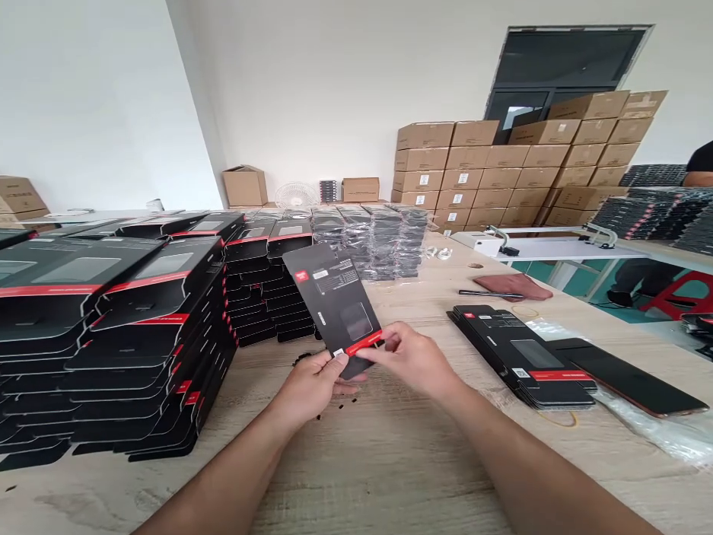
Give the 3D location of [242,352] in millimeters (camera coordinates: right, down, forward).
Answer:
(-220, 217, 448)

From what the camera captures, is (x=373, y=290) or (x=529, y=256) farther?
(x=529, y=256)

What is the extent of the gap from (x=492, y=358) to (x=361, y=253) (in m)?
0.411

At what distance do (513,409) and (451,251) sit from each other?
2.493 ft

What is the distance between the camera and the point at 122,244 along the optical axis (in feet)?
0.929

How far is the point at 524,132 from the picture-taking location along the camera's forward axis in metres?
2.338

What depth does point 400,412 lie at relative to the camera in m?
0.359

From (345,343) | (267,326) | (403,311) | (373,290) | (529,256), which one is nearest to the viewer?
(345,343)

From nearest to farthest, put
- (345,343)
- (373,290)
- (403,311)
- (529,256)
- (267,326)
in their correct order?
(345,343) < (267,326) < (403,311) < (373,290) < (529,256)

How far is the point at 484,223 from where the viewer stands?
2.684 meters

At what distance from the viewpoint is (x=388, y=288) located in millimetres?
719

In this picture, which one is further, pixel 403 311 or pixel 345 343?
pixel 403 311

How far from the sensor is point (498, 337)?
482 millimetres

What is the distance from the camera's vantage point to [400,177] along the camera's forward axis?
2.274m

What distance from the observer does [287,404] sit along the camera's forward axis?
0.884 feet

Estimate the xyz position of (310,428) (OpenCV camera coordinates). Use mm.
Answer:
(-64, 286, 326)

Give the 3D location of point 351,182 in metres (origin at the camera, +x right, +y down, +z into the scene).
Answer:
(-0.058, -1.114, 2.384)

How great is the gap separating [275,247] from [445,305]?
1.517 ft

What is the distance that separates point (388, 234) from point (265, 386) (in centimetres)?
52.7

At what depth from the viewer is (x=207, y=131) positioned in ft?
5.778

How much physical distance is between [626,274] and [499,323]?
238.6 centimetres

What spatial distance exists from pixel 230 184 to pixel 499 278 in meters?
2.271

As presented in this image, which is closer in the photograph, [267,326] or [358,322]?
[358,322]
